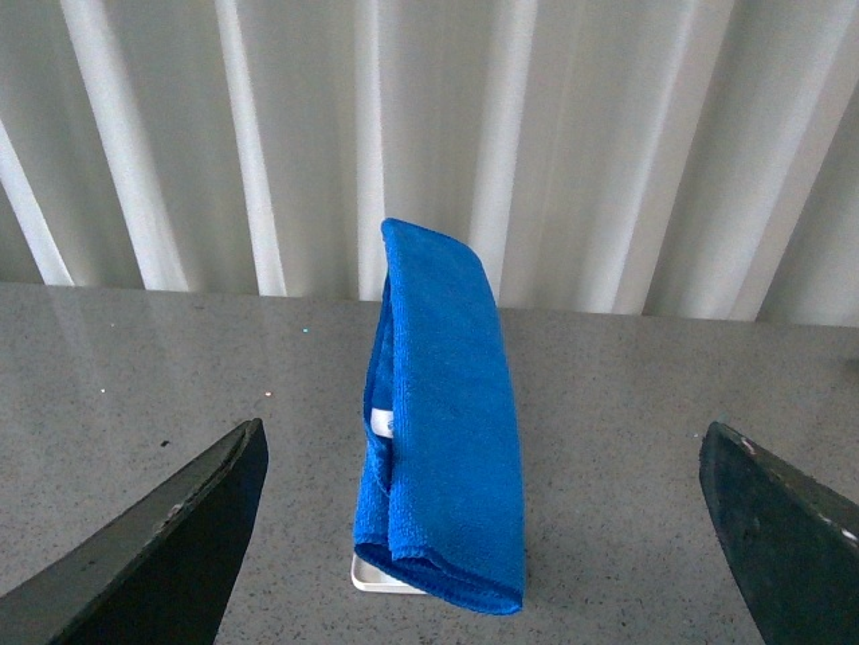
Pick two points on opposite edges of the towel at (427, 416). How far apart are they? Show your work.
Real size ≈ 10.0 cm
Endpoints: (363, 412), (517, 422)
Size in the image = sqrt((517 - 363)^2 + (422 - 412)^2) = 154 px
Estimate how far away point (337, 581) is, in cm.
36.6
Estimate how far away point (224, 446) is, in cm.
8.7
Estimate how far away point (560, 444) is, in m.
0.494
